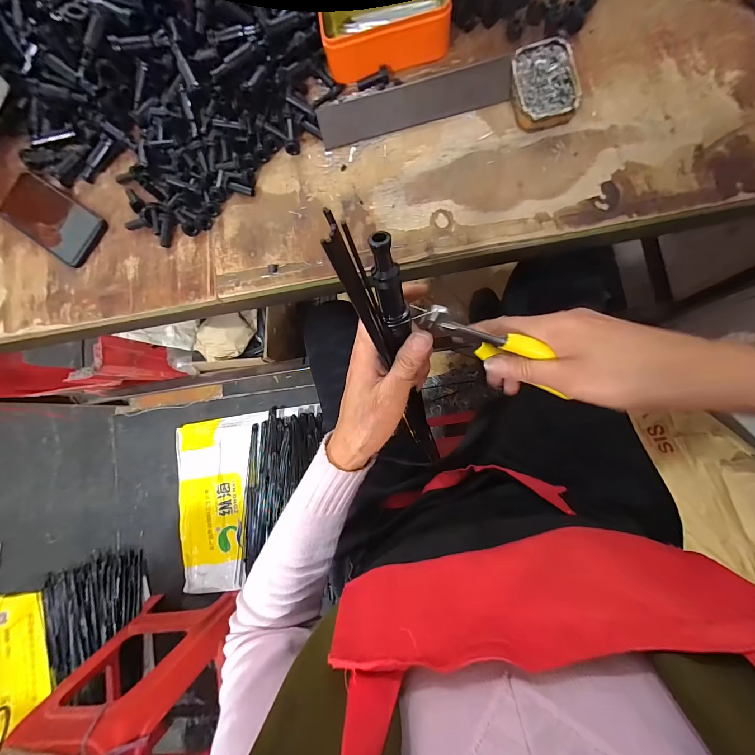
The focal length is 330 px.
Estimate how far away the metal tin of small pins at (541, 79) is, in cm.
35.5
